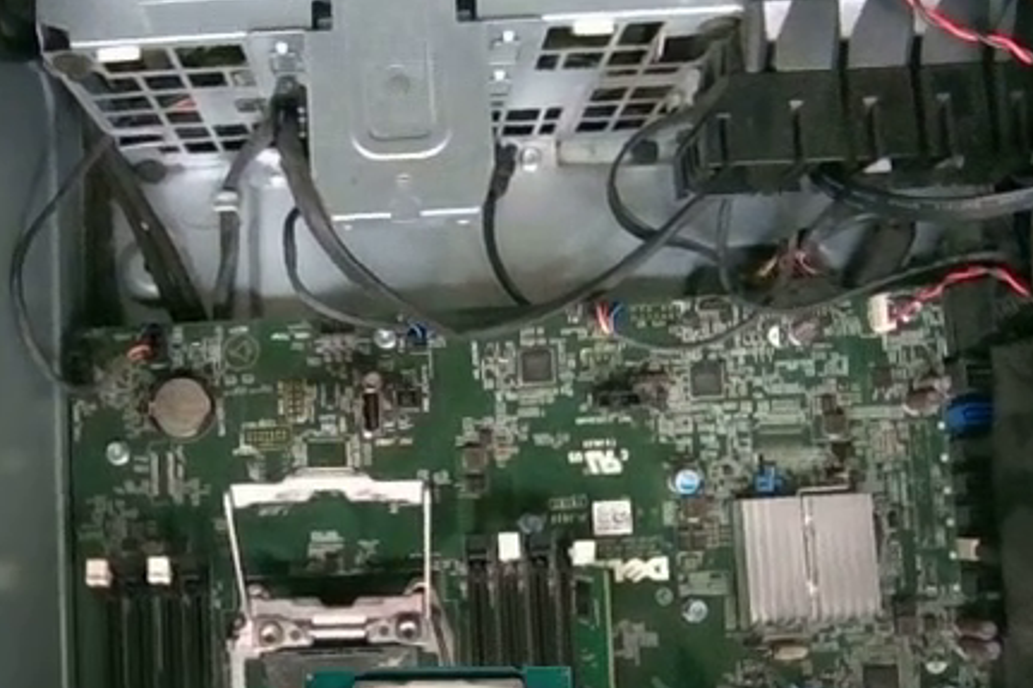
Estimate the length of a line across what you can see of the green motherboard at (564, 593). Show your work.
Actual size ≈ 30.1 cm
Endpoints: (80, 612), (961, 579)
Size in the image = √((961 − 80)² + (612 − 579)²) = 882 px
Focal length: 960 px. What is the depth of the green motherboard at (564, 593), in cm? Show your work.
Depth = focal length × actual size ÷ size in the image = 960 × 30.1 ÷ 882 = 32.8 cm
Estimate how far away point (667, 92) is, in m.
0.31
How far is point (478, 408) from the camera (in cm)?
32.9
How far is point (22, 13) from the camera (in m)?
0.27
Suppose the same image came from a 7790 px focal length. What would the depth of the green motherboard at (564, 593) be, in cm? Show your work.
Depth = focal length × actual size ÷ size in the image = 7790 × 30.1 ÷ 882 = 265.8 cm
